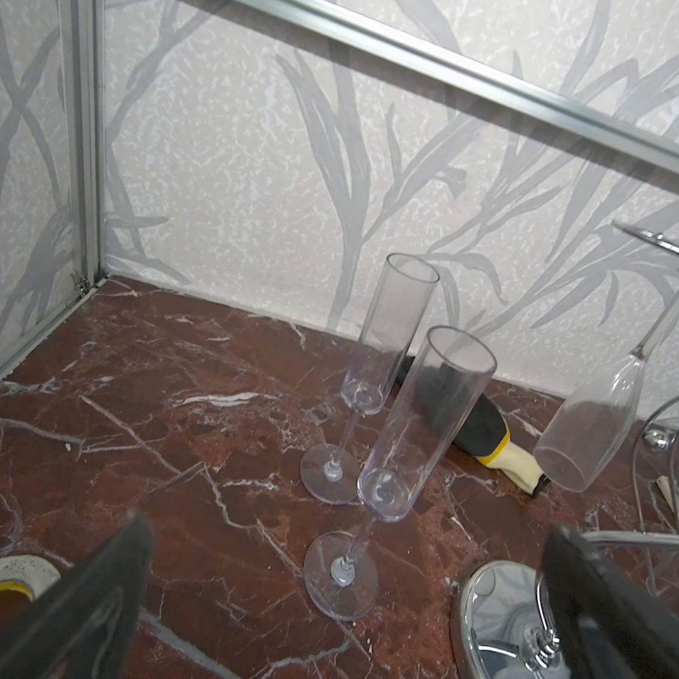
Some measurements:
Query: How far should the fingers shift up or down, in the wrist frame, to be in line with the tape roll @ (24, 572)?
[A] 7.7 inches up
[B] 7.7 inches down
Result: [B]
Query: is the gripper right of the tape roll @ (24, 572)
[A] Yes
[B] No
Result: [A]
Query: Tell me whether the jaws would still fall short of the tape roll @ (24, 572) once pushed 10 inches along their axis.
[A] No
[B] Yes
Result: [A]
